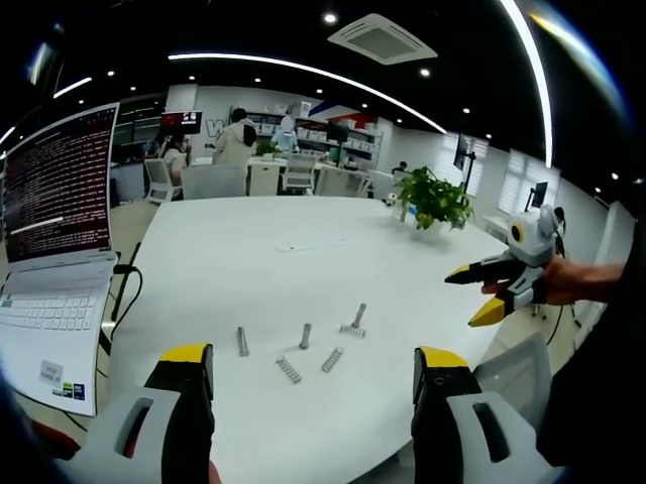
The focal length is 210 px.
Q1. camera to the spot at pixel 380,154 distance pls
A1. 659.1 cm

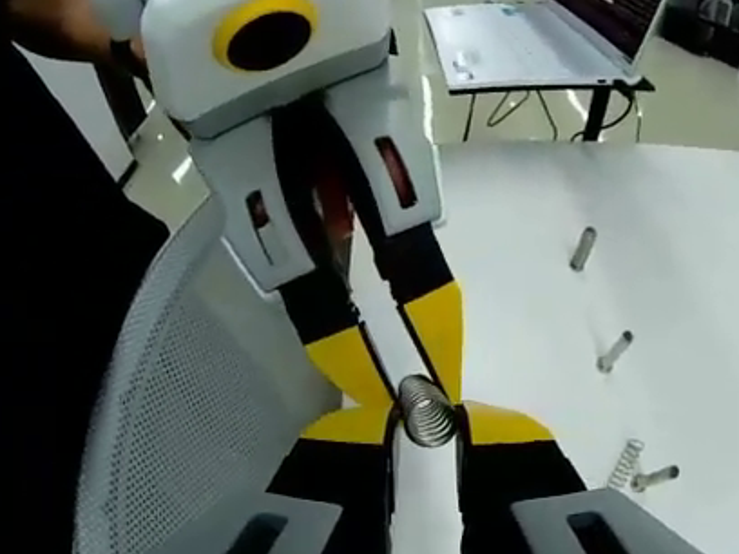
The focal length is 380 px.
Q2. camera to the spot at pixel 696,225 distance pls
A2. 37.8 cm

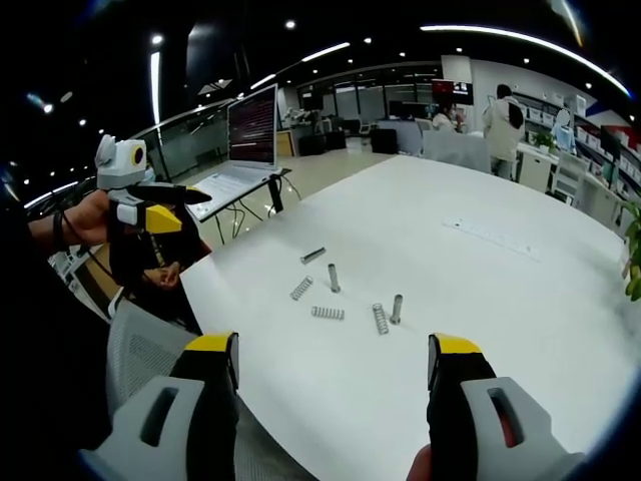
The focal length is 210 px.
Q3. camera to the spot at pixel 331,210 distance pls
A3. 62.6 cm

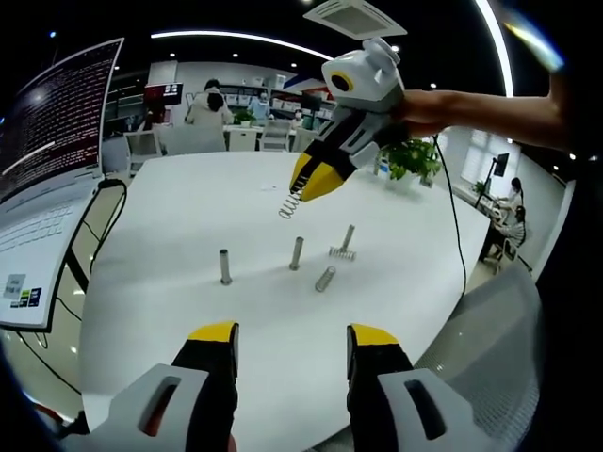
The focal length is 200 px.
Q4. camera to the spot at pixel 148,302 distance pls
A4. 20.8 cm

